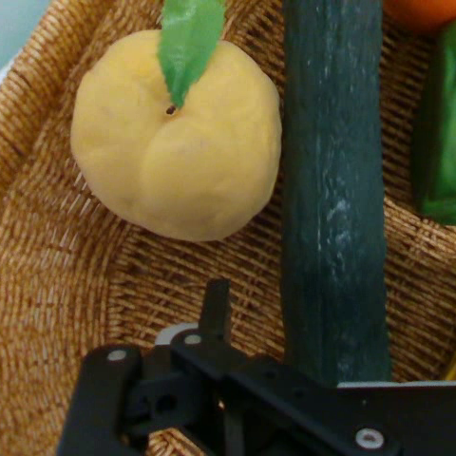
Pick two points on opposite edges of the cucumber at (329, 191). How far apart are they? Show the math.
True size ~ 3.5 cm
Endpoints: (284, 193), (383, 190)
Size in pixels = sqrt((383 - 284)**2 + (193 - 190)**2) = 99 px
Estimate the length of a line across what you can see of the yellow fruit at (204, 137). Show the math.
True size ~ 7.4 cm
Endpoints: (74, 106), (279, 156)
Size in pixels = sqrt((279 - 74)**2 + (156 - 106)**2) = 211 px
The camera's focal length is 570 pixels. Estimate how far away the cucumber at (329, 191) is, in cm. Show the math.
Depth = focal length * true size / size in pixels = 570 * 3.5 / 99 = 20.2 cm
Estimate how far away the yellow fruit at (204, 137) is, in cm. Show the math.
Depth = focal length * true size / size in pixels = 570 * 7.4 / 211 = 20.0 cm
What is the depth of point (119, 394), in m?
0.115
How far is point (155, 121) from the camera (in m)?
0.198
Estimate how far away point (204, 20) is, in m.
0.200
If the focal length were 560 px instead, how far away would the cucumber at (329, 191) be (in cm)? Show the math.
Depth = focal length * true size / size in pixels = 560 * 3.5 / 99 = 19.8 cm
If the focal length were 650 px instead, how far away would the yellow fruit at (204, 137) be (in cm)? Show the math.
Depth = focal length * true size / size in pixels = 650 * 7.4 / 211 = 22.8 cm
